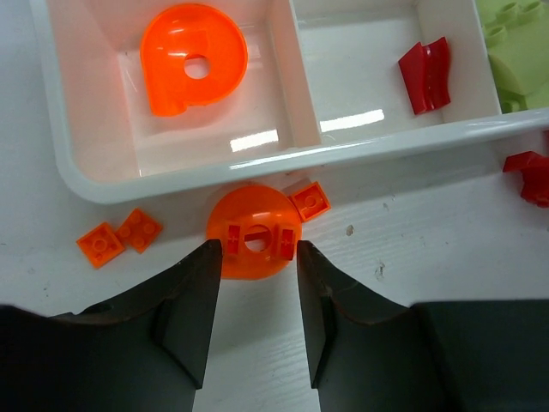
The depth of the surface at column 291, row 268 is 6.8 inches.
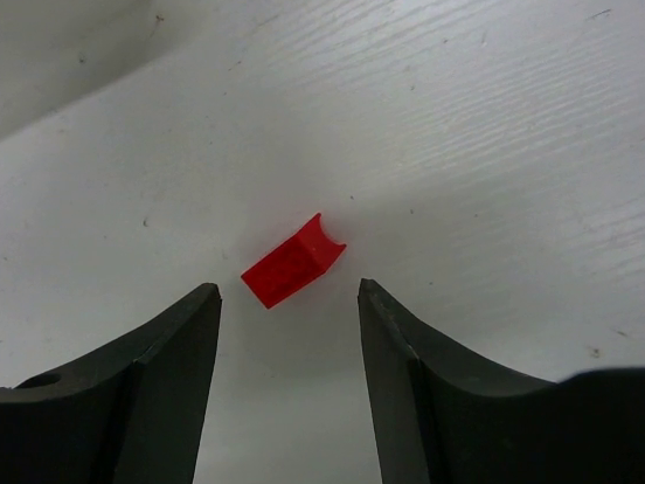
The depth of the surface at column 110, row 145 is 6.6 inches.
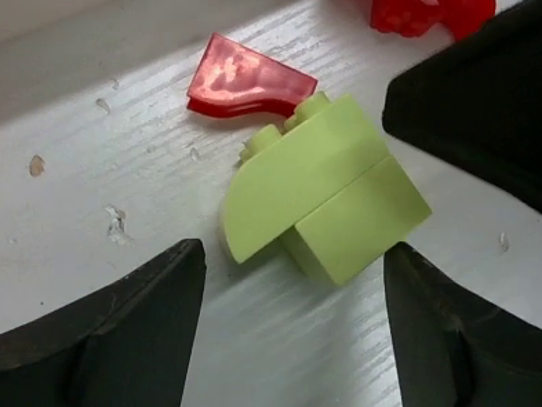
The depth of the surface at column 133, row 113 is 6.2 inches.
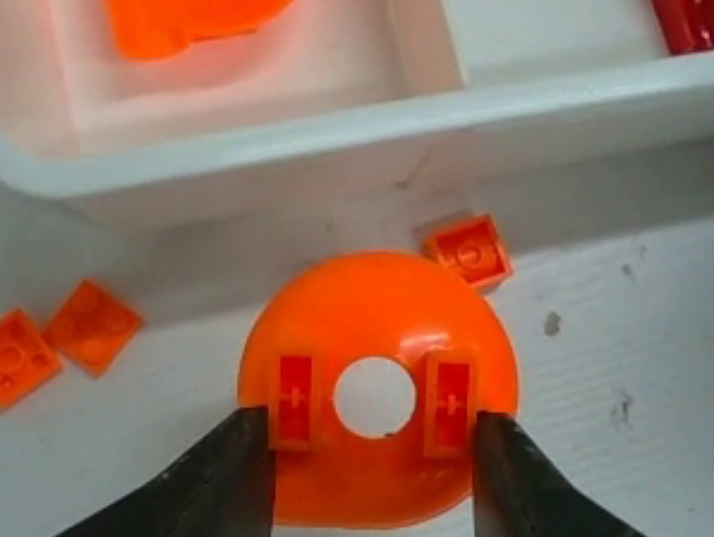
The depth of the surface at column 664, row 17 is 9.4 inches.
